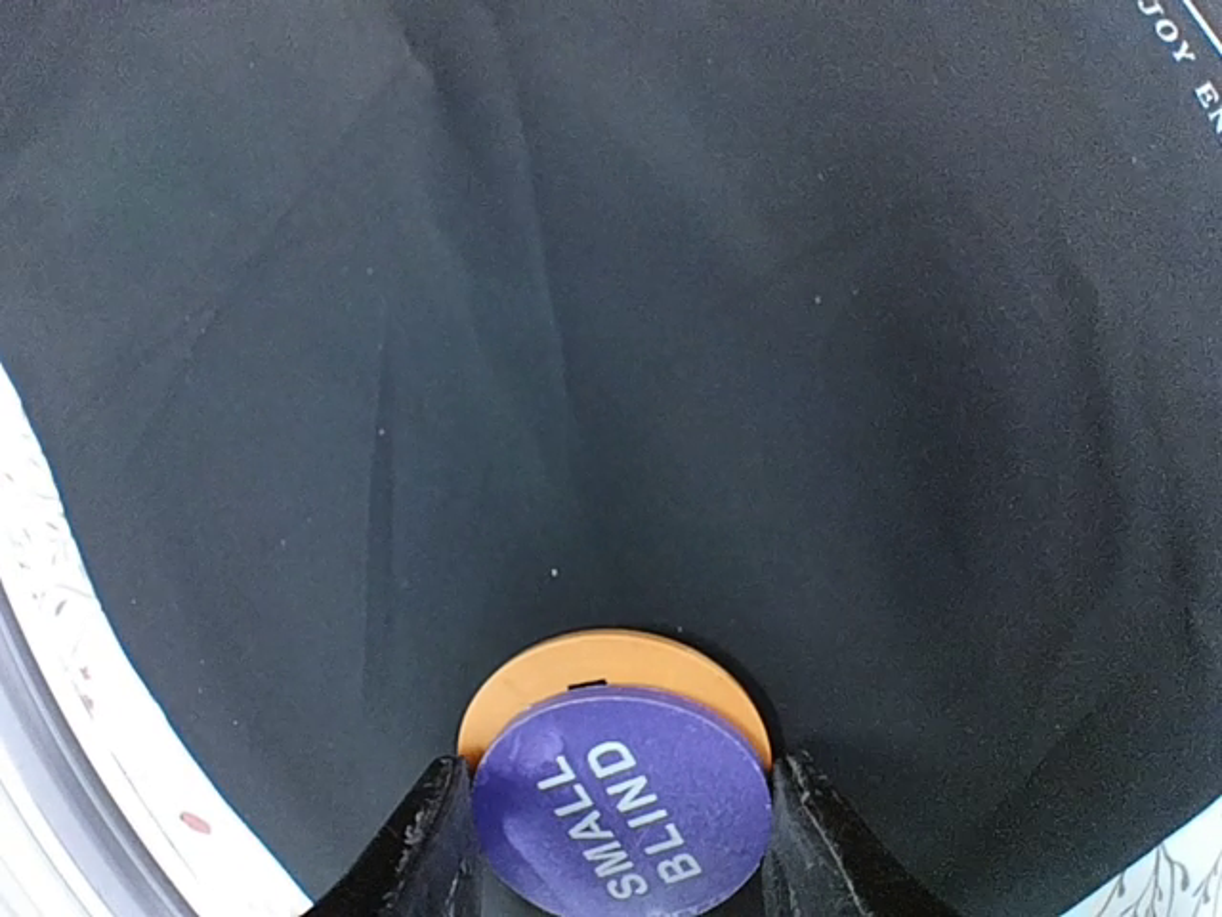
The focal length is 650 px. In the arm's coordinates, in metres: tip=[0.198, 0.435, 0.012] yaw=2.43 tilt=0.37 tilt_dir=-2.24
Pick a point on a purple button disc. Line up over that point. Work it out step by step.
Purple button disc: at (625, 807)
Going straight down, the gripper lands at: (623, 788)
Error right in the picture ≈ 0.000 m
Error up in the picture ≈ 0.006 m (measured parallel to the ground, though from here the point appears below the landing spot)
Picture right, in the arm's axes = (cos(yaw), sin(yaw)) = (cos(2.43), sin(2.43)) = (-0.757, 0.653)
Picture up, in the arm's axes = (-sin(yaw), cos(yaw)) = (-0.653, -0.757)
Move = error right * picture right + error up * picture up = 0.000 * (-0.757, 0.653) + 0.006 * (-0.653, -0.757) = (-0.004, -0.005) m
Goal = tip + move = (0.198, 0.435) + (-0.004, -0.005) = (0.194, 0.430) m
Distance to move = sqrt((-0.004)^2 + (-0.005)^2) = 0.006 m
Lined up before the move (within 0.02 m)? 0.006 < 0.02, so yes
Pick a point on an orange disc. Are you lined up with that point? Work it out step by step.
Orange disc: at (587, 658)
Going straight down, the gripper lands at: (623, 788)
Error right in the picture ≈ -0.004 m
Error up in the picture ≈ 0.024 m
Picture right, in the arm's axes = (cos(yaw), sin(yaw)) = (cos(2.43), sin(2.43)) = (-0.757, 0.653)
Picture up, in the arm's axes = (-sin(yaw), cos(yaw)) = (-0.653, -0.757)
Move = error right * picture right + error up * picture up = -0.004 * (-0.757, 0.653) + 0.024 * (-0.653, -0.757) = (-0.013, -0.021) m
Goal = tip + move = (0.198, 0.435) + (-0.013, -0.021) = (0.185, 0.414) m
Distance to move = sqrt((-0.013)^2 + (-0.021)^2) = 0.025 m
Lined up (within 0.02 m)? 0.025 >= 0.02, so no
